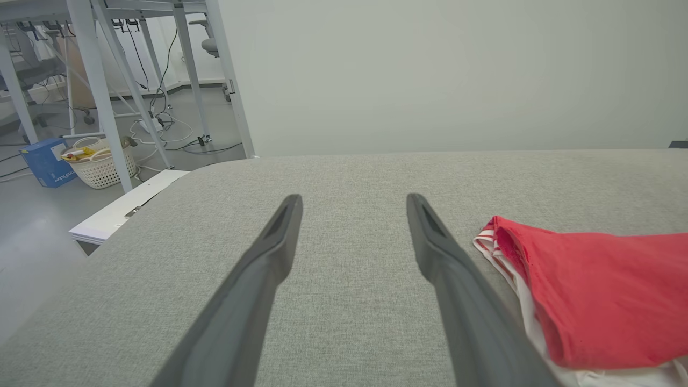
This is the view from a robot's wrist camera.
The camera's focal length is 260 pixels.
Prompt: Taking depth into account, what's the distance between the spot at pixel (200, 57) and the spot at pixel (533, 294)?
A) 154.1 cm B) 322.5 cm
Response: B) 322.5 cm

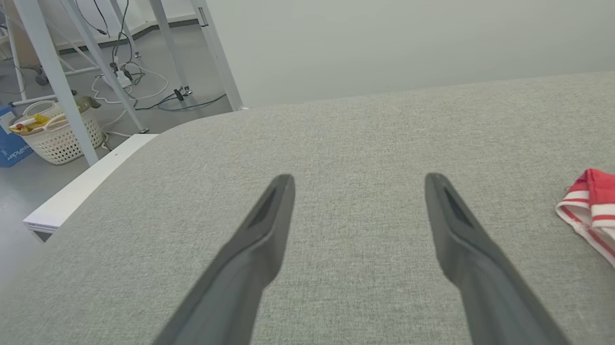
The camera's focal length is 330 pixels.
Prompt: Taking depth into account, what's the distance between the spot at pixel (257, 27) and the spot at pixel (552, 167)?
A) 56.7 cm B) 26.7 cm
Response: A) 56.7 cm

